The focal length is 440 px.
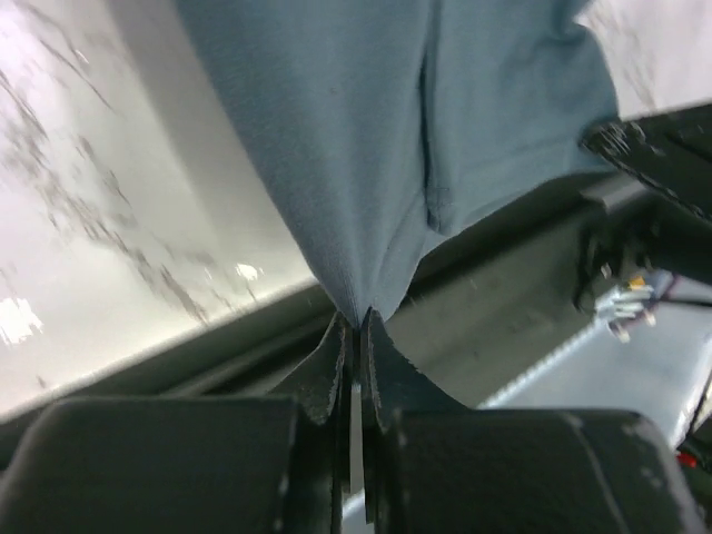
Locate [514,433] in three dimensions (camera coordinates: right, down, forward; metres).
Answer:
(0.011, 0.012, 0.033)

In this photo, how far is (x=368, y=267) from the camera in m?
0.145

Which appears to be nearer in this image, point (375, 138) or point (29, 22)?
point (29, 22)

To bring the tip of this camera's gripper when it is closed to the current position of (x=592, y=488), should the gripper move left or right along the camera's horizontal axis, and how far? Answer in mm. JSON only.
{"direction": "right", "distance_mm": 18}

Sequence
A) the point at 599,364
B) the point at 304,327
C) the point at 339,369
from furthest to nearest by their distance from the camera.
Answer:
the point at 599,364, the point at 304,327, the point at 339,369

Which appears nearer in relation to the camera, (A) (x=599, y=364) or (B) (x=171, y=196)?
(B) (x=171, y=196)

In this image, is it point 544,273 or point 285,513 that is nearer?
point 285,513

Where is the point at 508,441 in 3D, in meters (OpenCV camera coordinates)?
(0.011, 0.013, 0.032)

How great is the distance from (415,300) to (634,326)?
31.0 cm

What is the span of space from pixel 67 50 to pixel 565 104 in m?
0.189

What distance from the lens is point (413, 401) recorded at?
0.076 metres

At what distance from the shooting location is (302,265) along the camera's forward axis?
0.184 metres

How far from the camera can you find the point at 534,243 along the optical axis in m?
0.276

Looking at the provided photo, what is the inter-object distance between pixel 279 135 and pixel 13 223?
0.261 ft

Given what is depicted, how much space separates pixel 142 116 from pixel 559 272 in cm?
27.3

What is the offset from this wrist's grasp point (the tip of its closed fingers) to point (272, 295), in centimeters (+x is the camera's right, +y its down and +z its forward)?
(-3.6, -0.8, 3.2)

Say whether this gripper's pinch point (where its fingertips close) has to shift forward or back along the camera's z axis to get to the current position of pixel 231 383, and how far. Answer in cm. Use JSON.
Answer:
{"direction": "forward", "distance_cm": 3.8}

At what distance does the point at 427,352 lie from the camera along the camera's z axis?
25.2cm

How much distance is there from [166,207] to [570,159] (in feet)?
0.595

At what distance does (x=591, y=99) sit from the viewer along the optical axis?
19.8cm

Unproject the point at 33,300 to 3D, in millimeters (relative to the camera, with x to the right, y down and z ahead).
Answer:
(-101, 10, 132)

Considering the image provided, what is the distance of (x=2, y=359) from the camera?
0.134m

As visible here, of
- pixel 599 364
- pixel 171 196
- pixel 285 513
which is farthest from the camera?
pixel 599 364

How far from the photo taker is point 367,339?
0.113m

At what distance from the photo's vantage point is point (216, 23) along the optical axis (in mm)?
127

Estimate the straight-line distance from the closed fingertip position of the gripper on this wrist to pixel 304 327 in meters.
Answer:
0.057

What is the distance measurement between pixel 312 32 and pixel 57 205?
3.56 inches
